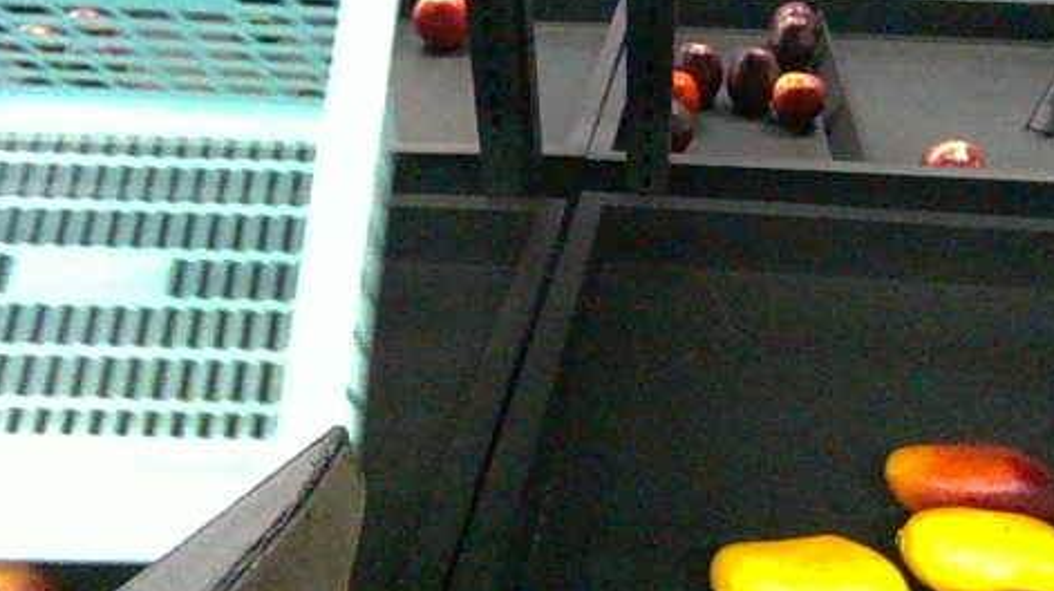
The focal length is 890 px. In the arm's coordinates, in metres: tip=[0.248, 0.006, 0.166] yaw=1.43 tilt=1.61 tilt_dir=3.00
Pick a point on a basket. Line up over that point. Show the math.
Basket: at (160, 3)
Going straight down, the gripper lands: below the picture
Error right in the picture ≈ -0.247 m
Error up in the picture ≈ 0.369 m
Picture right, in the arm's axes = (cos(yaw), sin(yaw)) = (cos(1.43), sin(1.43)) = (0.140, 0.990)
Picture up, in the arm's axes = (-sin(yaw), cos(yaw)) = (-0.990, 0.140)
Move = error right × picture right + error up × picture up = -0.247 × (0.140, 0.990) + 0.369 × (-0.990, 0.140) = (-0.400, -0.193) m
Goal = tip + move = (0.248, 0.006) + (-0.400, -0.193) = (-0.152, -0.187) m
Distance to move = √((-0.400)² + (-0.193)²) = 0.444 m
Lined up before moving (within 0.02 m)? 0.444 ≥ 0.02, so no
